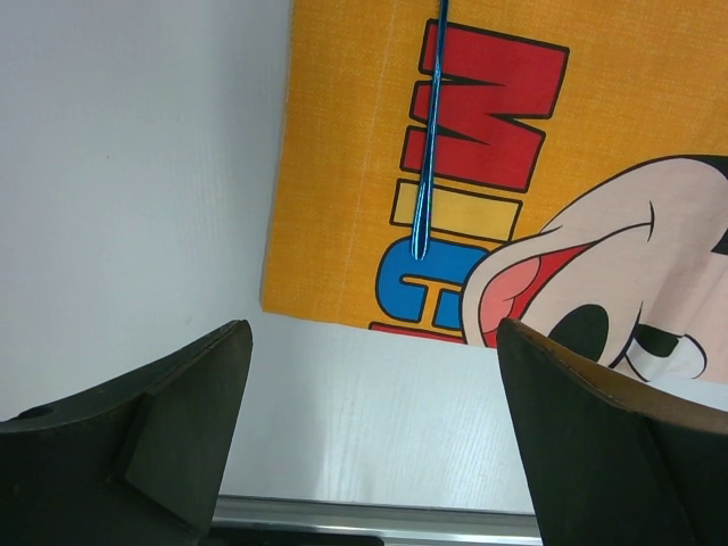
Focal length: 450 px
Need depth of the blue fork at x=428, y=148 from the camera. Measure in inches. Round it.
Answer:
10 inches.
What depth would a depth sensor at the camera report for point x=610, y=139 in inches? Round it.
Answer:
10 inches.
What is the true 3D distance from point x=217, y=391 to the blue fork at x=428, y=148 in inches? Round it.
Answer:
7 inches.
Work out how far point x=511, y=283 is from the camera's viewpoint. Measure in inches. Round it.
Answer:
11 inches.
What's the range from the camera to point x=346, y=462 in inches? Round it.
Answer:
13 inches.
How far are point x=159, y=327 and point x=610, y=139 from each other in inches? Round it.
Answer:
12 inches.
